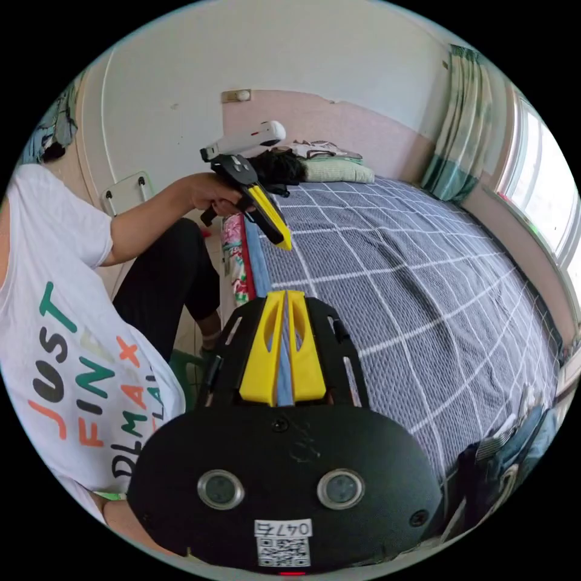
farthest of point (x=211, y=425) and point (x=306, y=161) = Point (x=306, y=161)
closest between point (x=315, y=319) and point (x=405, y=315) = Point (x=315, y=319)
distance from point (x=355, y=325) to point (x=269, y=172) = 69.7cm
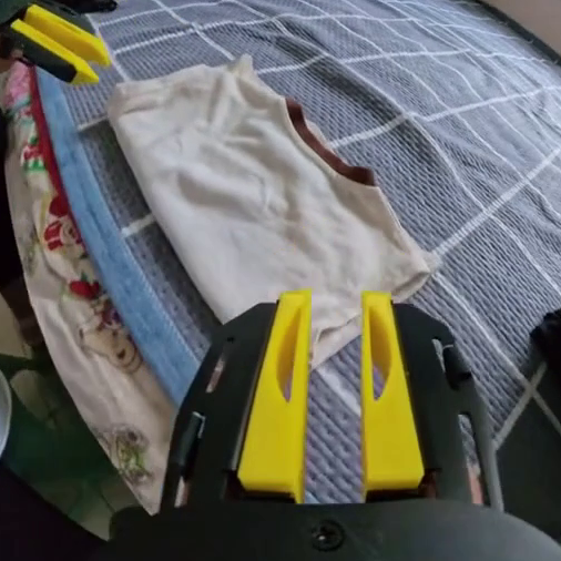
farthest of point (x=185, y=283) and point (x=446, y=469) = Point (x=185, y=283)
closest between point (x=333, y=378) and point (x=256, y=425) = Point (x=256, y=425)
distance from point (x=142, y=499) to point (x=265, y=63) = 50.9cm
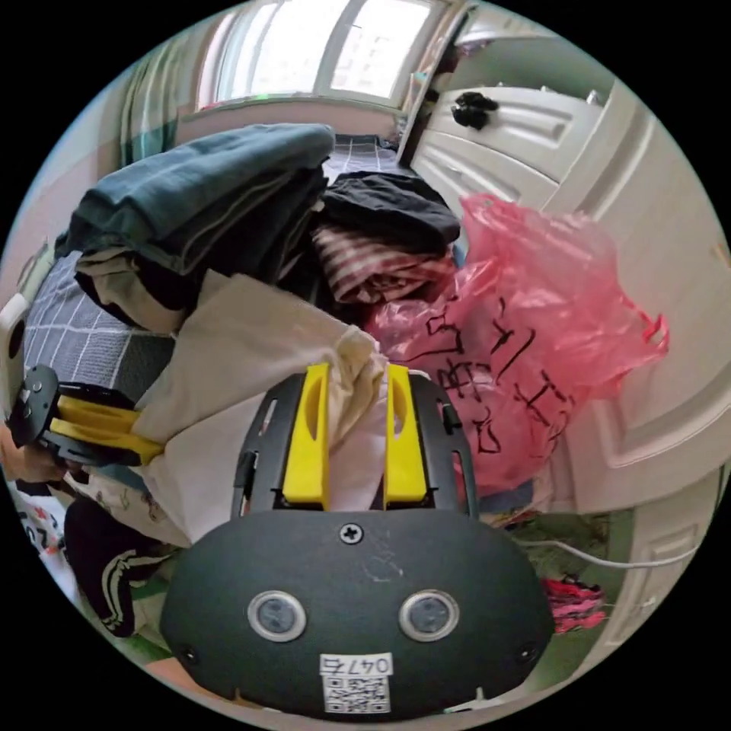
farthest of point (x=299, y=547) and point (x=429, y=468) = Point (x=429, y=468)
closest between point (x=397, y=455) and point (x=416, y=202) = Point (x=397, y=455)
distance from point (x=299, y=547) to point (x=412, y=472) = 4.2cm
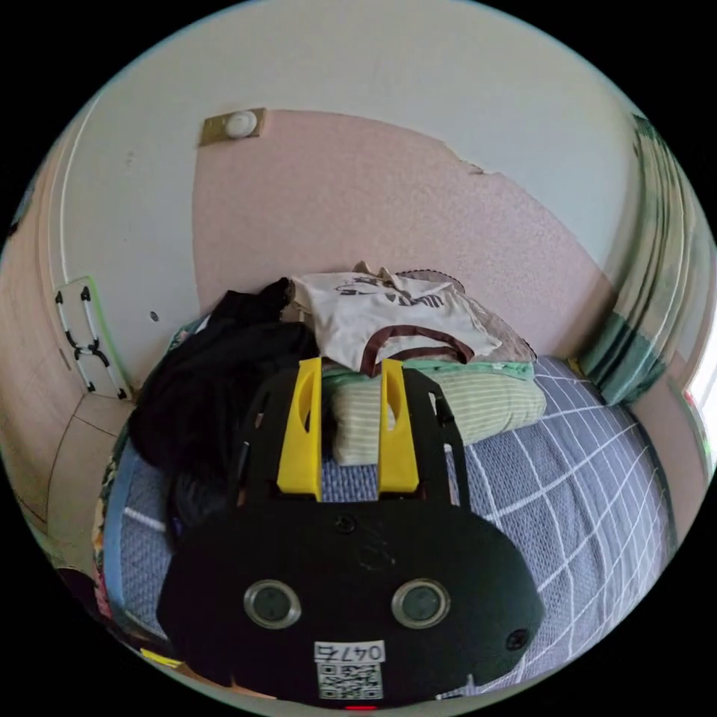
farthest of point (x=289, y=470) and point (x=372, y=408) = Point (x=372, y=408)
closest between point (x=467, y=360) and point (x=201, y=234) = Point (x=467, y=360)
distance from point (x=372, y=408) to point (x=290, y=460) = 18.2cm
